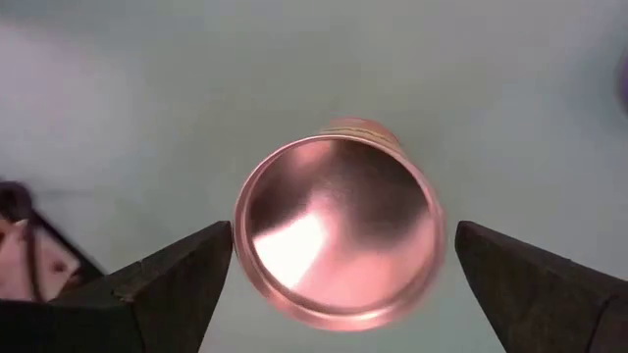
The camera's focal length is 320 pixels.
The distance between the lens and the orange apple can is 10.4 centimetres.
